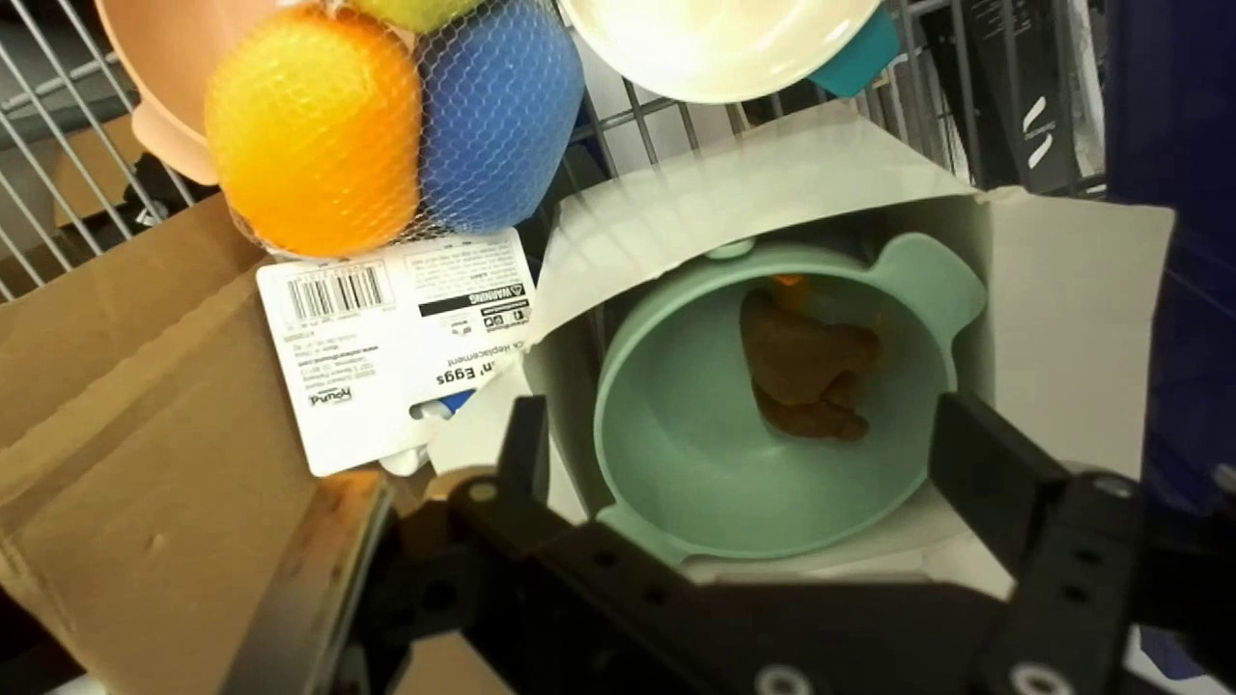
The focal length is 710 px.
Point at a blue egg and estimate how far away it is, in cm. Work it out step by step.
Location: (502, 116)
Opposite edges: (424, 116), (576, 116)
Apparent size = 576 - 424 = 152 px
Actual size ≈ 5.6 cm
Distance from the camera = focal length * actual size / apparent size = 710 * 5.6 / 152 = 26.2 cm
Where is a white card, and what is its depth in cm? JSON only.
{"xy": [367, 339], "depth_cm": 26.1}
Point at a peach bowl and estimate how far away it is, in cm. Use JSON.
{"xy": [175, 48], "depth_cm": 28.6}
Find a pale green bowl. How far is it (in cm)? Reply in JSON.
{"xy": [695, 426], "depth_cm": 28.7}
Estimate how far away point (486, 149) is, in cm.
24.4
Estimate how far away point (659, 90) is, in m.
0.261
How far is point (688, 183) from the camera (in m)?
0.290
